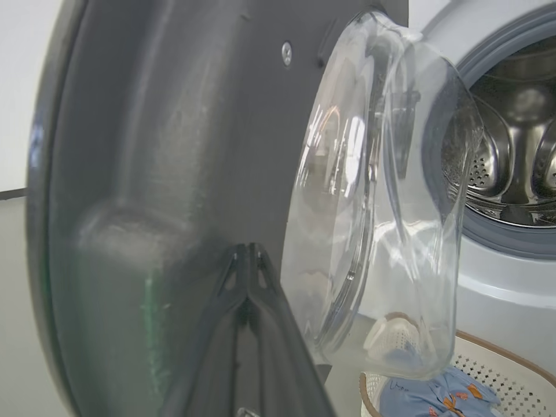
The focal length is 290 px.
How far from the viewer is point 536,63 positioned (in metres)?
0.540

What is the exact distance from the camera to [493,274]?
482 millimetres

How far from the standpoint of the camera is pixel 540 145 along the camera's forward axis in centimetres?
62.2

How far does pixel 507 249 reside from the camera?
1.495 feet

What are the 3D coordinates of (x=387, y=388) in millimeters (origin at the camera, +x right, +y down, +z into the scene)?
(197, 325, 535)

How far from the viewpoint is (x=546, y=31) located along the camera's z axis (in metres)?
0.313

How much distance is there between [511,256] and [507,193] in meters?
0.321

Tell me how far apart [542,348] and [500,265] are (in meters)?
0.160

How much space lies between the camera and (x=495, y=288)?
0.487m

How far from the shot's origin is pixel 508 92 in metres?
0.600

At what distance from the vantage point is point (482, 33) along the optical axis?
0.341 metres

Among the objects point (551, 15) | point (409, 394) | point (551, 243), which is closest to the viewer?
point (551, 15)

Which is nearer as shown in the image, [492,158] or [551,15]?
[551,15]

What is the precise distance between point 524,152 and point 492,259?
32.8 cm

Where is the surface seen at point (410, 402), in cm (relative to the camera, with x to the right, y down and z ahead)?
(21.8, 32.1, 49.0)

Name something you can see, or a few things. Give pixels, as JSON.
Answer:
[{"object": "glass window", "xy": [378, 202]}]

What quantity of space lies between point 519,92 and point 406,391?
2.014 ft

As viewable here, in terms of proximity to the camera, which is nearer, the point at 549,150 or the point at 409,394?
the point at 409,394
